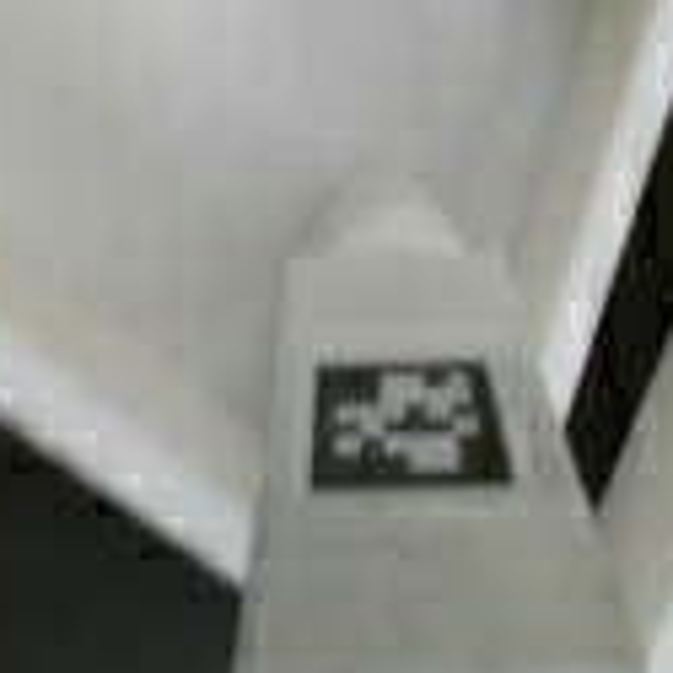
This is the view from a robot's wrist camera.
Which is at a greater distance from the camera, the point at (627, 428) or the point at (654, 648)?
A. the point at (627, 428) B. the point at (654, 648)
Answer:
A
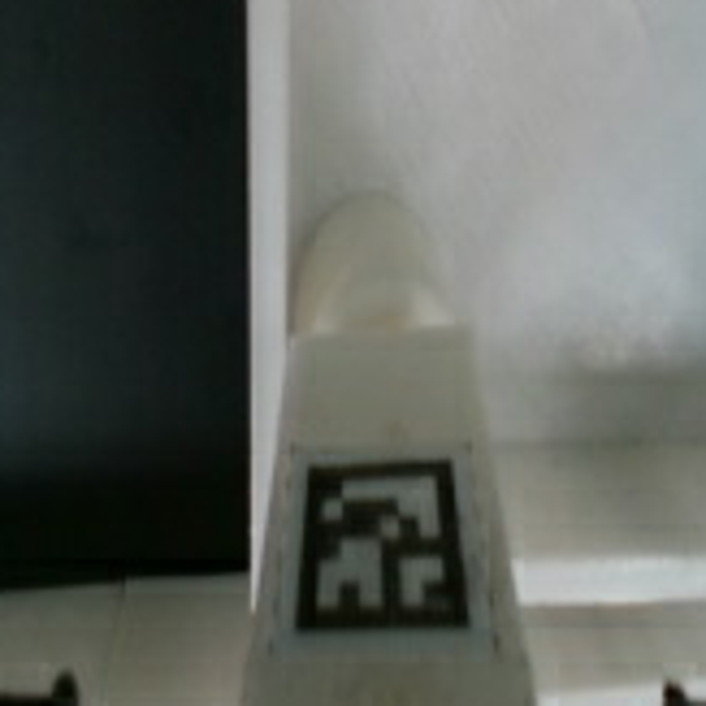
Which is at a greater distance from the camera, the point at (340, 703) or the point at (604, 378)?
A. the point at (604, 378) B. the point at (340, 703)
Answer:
A
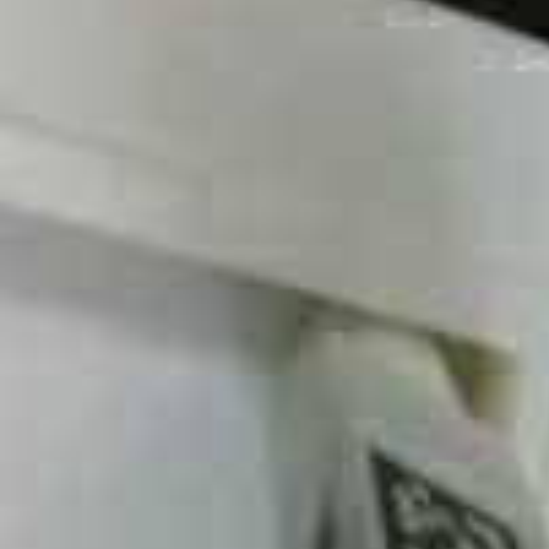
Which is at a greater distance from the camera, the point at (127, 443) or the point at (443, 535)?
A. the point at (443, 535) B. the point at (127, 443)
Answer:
B
